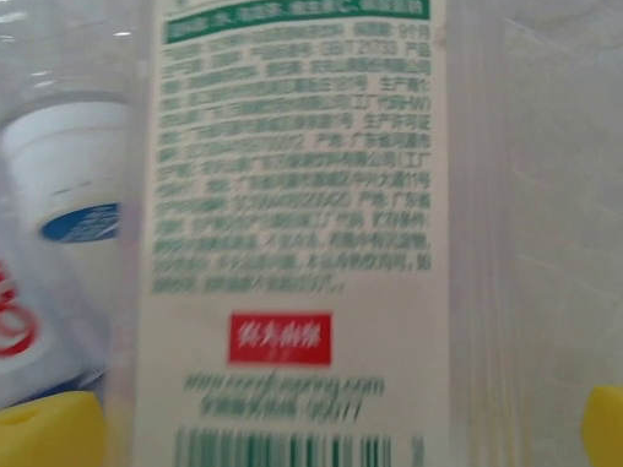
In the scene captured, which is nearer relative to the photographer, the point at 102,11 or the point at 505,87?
the point at 505,87

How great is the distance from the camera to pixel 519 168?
0.12 m

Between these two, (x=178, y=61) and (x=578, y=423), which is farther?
(x=578, y=423)

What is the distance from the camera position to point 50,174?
0.09 metres

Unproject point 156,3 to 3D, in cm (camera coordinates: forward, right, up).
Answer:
(6.9, -2.2, 3.3)

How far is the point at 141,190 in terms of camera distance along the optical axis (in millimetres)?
65

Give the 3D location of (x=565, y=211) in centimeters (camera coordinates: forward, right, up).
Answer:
(11.4, 6.2, 0.5)

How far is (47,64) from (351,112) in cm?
12.7

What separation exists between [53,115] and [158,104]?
40mm

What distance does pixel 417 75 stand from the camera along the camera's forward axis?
0.06 meters

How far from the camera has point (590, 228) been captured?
11.3cm

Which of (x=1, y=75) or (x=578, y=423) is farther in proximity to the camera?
(x=1, y=75)

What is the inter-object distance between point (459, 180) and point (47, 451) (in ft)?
0.33

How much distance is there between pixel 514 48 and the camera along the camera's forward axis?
0.396 feet

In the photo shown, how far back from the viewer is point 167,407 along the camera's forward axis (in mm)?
58

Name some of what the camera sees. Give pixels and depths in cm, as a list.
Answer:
- white-labelled bottle (302, 183): 5.9 cm

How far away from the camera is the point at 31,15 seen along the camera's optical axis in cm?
15.1

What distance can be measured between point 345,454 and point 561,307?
3.20 inches
